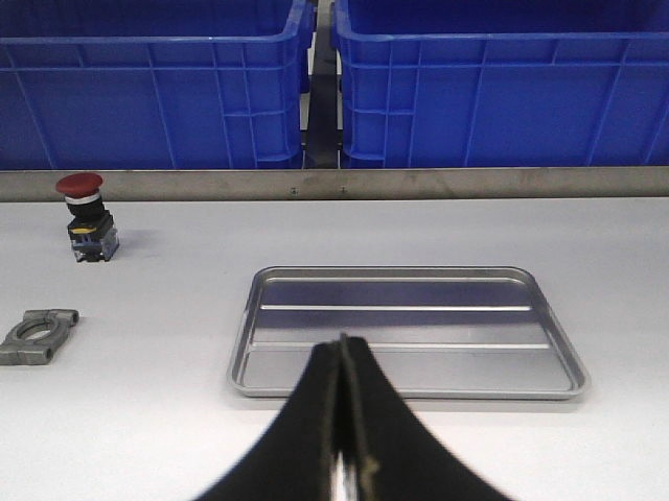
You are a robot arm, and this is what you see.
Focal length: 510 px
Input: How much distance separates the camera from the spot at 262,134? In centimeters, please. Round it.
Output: From the viewpoint of this photo, the spot at 262,134 is 57cm away.
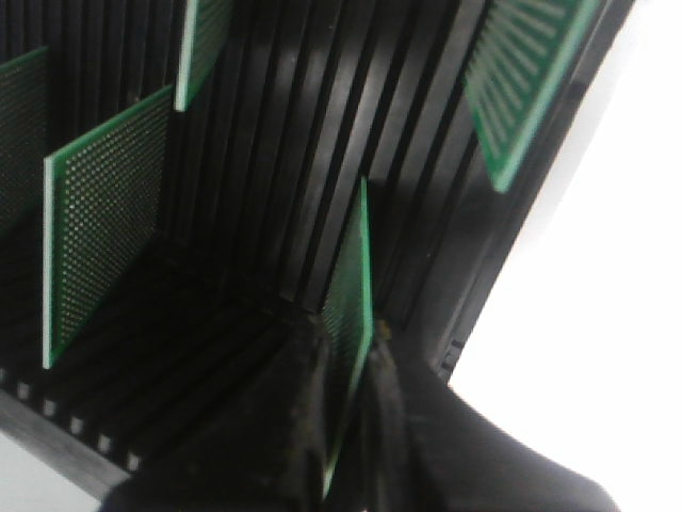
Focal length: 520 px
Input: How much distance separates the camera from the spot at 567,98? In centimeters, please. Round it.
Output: From the viewpoint of this photo, the spot at 567,98 is 14cm away.
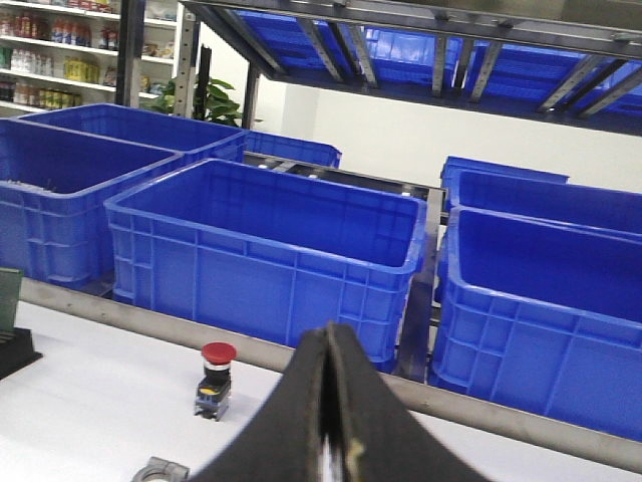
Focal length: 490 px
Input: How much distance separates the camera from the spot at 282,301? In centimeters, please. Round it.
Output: From the viewpoint of this photo, the spot at 282,301 is 65cm away.
